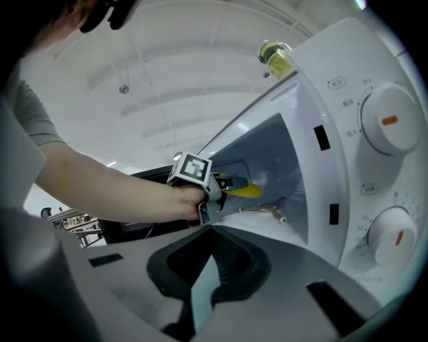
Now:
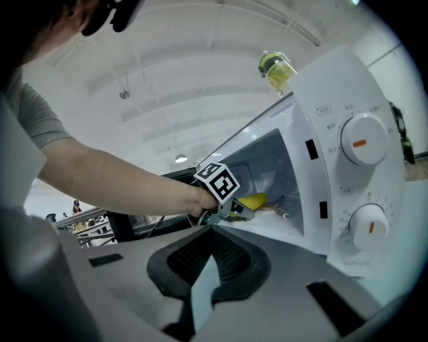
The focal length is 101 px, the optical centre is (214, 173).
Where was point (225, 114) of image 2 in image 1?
[225, 113]
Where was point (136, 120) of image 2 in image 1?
[135, 116]
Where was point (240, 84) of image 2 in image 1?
[241, 83]
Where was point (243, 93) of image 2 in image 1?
[244, 92]
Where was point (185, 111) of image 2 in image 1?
[185, 108]
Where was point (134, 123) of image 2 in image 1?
[133, 119]
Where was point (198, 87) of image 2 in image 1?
[199, 84]
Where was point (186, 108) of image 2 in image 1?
[186, 105]
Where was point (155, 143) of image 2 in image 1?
[154, 140]
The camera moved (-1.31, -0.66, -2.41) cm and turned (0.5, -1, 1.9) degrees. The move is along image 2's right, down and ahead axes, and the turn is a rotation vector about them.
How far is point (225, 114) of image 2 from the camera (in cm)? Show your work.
In image 1: (225, 113)
Lens distortion: too large to triangulate
Depth ≈ 394.0 cm
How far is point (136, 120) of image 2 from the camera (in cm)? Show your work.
In image 1: (135, 116)
Lens distortion: too large to triangulate
Depth ≈ 259.4 cm
